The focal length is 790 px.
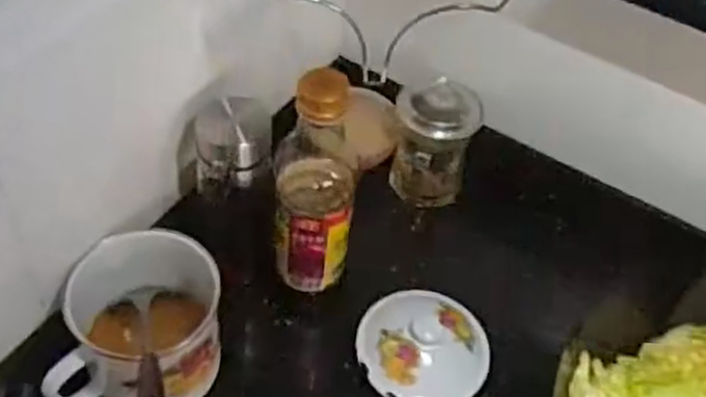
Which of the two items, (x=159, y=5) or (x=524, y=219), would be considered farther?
(x=524, y=219)

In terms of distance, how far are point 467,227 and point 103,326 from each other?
1.253 ft

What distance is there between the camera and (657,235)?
2.615 ft

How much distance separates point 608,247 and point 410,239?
0.202 meters

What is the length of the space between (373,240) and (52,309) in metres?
0.334

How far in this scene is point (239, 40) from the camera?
684mm

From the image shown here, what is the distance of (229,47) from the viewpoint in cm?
68.0

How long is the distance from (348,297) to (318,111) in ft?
0.954

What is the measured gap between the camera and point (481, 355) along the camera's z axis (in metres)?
0.743

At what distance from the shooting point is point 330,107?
0.607 metres

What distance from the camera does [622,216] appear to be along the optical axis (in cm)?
80.9

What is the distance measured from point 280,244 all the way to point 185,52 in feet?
0.622

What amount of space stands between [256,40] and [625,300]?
1.475 ft

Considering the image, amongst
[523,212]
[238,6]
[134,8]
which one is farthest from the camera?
[523,212]

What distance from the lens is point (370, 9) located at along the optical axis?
0.731m

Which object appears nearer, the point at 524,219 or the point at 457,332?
the point at 457,332

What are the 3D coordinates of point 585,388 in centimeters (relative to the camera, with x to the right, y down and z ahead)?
(17.0, 13.9, 59.2)

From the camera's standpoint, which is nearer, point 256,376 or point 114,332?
point 114,332

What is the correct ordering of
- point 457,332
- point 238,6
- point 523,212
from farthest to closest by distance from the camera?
point 523,212 > point 457,332 > point 238,6

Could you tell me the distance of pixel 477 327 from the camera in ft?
2.487

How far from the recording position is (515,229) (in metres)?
0.837

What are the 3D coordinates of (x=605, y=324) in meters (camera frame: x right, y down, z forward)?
(0.257, 0.128, 0.817)

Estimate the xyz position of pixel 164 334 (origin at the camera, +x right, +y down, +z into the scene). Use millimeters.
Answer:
(-166, 119, 701)
